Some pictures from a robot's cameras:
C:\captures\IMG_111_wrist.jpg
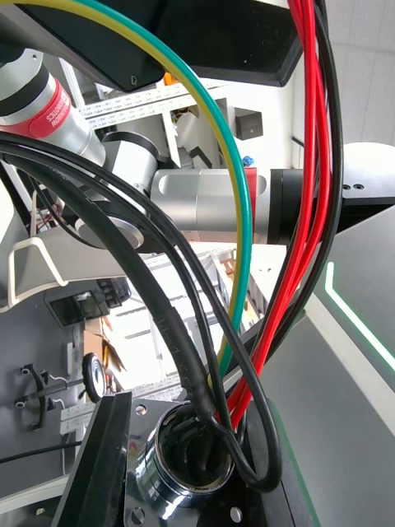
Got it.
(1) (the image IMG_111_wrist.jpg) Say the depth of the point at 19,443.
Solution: 1.585 m.
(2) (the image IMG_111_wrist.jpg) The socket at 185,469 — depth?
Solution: 0.085 m.
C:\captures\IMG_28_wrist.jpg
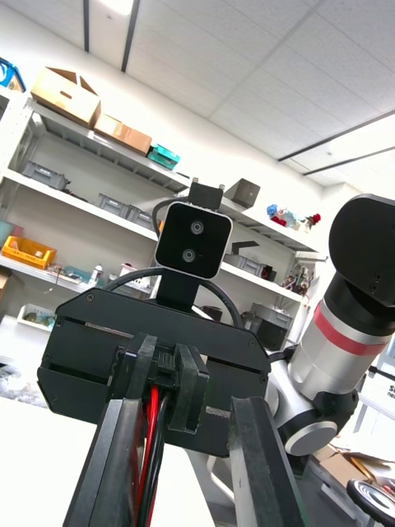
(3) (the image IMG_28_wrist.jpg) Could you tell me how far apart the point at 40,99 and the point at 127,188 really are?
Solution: 0.949 m.
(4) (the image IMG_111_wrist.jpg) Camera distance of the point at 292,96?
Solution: 2.994 m.
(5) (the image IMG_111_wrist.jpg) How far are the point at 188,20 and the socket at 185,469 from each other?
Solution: 0.168 m.
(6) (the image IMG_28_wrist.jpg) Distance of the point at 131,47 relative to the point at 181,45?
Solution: 0.445 m.
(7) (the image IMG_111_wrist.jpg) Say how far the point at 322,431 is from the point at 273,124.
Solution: 3.297 m.
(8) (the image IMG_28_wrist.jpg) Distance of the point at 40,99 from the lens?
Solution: 2.111 m.
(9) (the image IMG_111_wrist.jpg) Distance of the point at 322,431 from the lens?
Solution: 0.167 m.
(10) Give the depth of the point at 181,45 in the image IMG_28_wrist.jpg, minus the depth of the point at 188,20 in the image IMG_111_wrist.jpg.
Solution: 2.247 m.
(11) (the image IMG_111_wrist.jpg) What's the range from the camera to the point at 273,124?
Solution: 3.068 m.
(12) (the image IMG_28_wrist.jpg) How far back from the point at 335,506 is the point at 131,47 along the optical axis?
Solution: 0.345 m.
